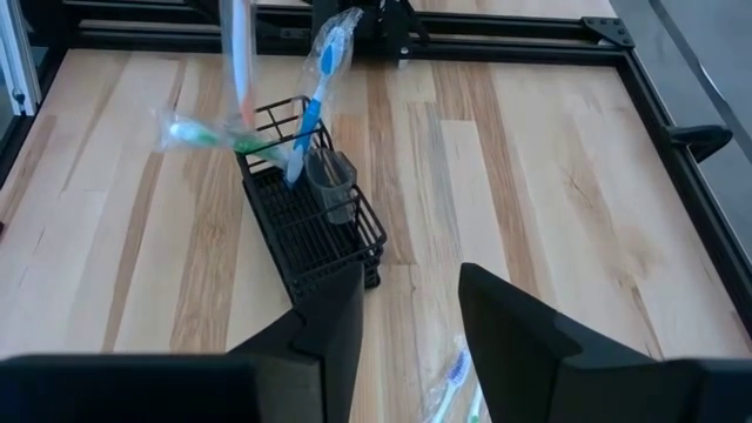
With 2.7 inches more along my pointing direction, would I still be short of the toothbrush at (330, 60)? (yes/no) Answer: yes
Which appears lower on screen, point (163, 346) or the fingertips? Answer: Point (163, 346) is lower in the image.
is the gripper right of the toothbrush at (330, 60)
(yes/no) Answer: yes
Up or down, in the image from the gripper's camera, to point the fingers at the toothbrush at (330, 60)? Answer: Go up.
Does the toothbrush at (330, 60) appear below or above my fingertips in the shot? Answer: In the shot, the toothbrush at (330, 60) is above the fingertips.
